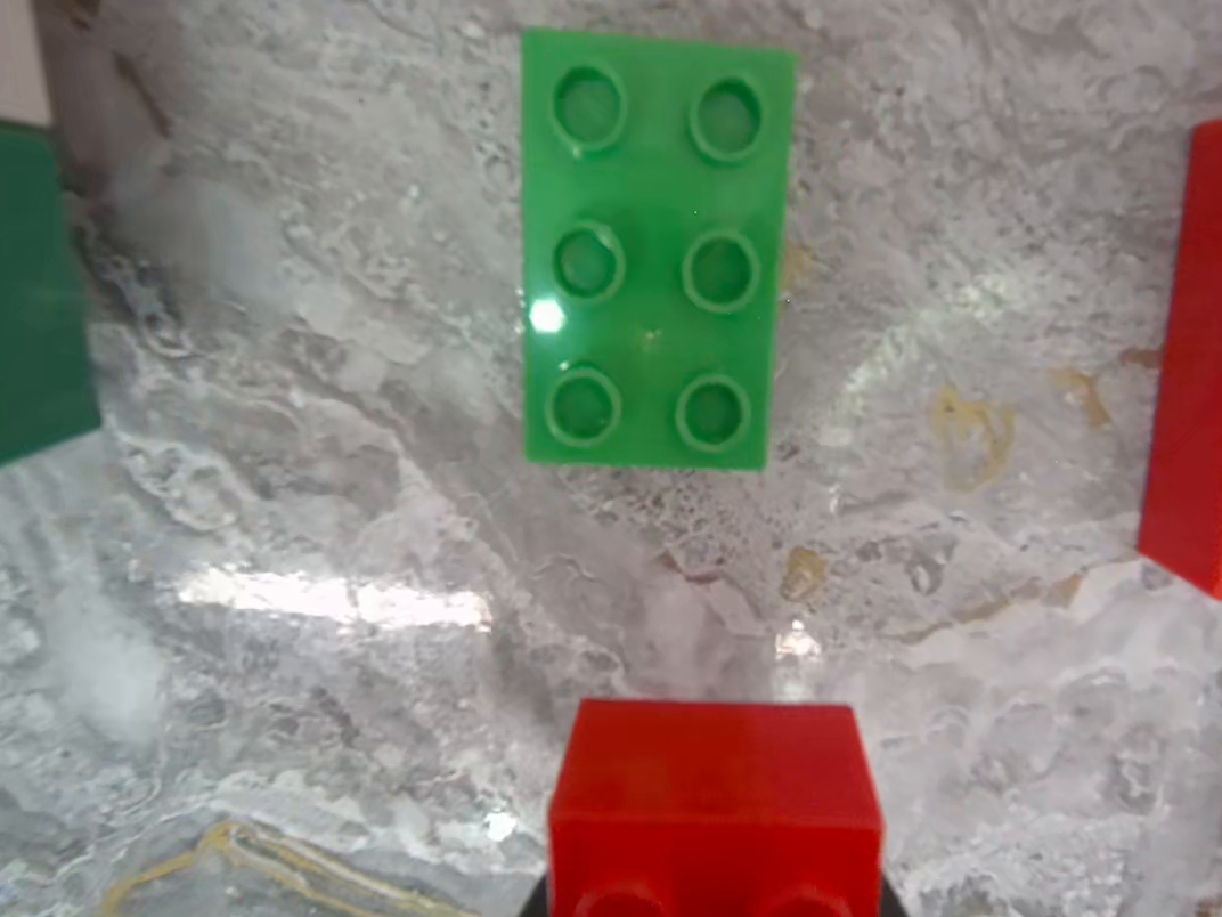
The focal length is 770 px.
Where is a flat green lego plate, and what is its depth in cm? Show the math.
Location: (657, 243)
Edge pixels: (524, 245), (782, 257)
Apparent size = √((782 − 524)² + (257 − 245)²) = 258 px
Real size ≈ 3.1 cm
Distance = focal length × real size ÷ apparent size = 770 × 3.1 ÷ 258 = 9.3 cm
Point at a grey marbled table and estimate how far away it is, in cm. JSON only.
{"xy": [317, 636], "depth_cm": 12.3}
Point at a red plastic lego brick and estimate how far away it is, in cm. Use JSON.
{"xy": [714, 802], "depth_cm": 7.3}
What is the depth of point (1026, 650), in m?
0.134
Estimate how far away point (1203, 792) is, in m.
0.145
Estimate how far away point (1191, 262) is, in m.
0.116
